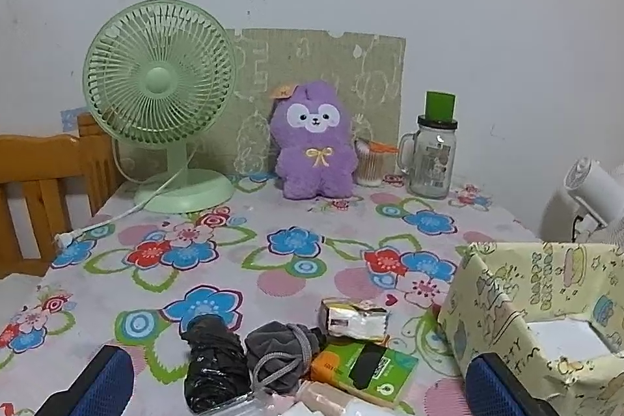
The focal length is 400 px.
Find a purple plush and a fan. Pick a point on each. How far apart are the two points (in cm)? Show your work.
Purple plush: pixel (309, 125), depth ≈ 64.9 cm
Fan: pixel (161, 63), depth ≈ 46.5 cm
Offset across the image ≈ 20.1 cm
Depth offset = 64.9 − 46.5 = 18.4 cm
Distance = √(offset across the image² + depth offset²) = √(20.1² + 18.4²) = 27.3 cm
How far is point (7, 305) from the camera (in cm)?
48.6
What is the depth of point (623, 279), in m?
0.300
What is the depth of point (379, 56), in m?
0.702
